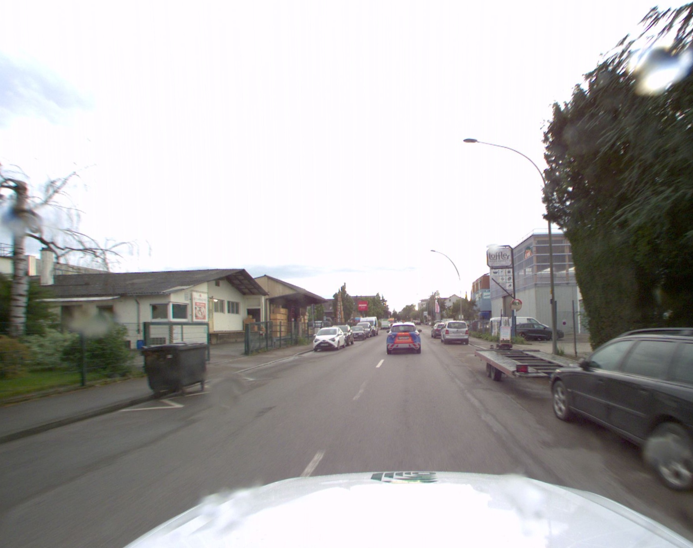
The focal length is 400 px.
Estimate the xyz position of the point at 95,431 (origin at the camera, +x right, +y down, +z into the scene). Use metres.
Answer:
(-4.00, 2.55, 6.76)

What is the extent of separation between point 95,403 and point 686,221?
13.2m

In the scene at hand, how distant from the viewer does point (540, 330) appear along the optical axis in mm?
29112

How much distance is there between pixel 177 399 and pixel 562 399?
828 centimetres

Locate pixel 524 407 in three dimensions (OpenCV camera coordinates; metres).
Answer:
(3.14, 2.31, 6.44)

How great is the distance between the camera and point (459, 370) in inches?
468

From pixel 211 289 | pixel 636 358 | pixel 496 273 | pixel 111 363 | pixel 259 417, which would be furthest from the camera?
pixel 211 289

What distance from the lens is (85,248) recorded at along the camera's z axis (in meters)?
13.1

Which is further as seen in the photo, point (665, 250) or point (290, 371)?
point (290, 371)

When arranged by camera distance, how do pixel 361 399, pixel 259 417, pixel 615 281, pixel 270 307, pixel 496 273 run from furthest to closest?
pixel 270 307
pixel 496 273
pixel 615 281
pixel 361 399
pixel 259 417

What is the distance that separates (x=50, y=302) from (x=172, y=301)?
1220 cm

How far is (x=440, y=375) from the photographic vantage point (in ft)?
35.2

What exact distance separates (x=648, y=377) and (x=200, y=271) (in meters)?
37.9

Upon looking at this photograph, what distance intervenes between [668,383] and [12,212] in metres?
15.2

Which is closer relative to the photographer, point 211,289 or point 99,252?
point 99,252

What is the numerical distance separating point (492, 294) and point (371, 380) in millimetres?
69314

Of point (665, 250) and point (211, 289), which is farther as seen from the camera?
point (211, 289)

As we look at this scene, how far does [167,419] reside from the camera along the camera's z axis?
7327 millimetres

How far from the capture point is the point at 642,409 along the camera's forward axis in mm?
3476

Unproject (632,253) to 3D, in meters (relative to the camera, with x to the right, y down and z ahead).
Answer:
(7.20, -0.52, 9.23)

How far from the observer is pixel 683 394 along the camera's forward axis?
2991mm

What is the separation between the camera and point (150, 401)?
978 centimetres

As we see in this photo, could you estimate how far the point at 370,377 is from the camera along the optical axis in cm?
1094
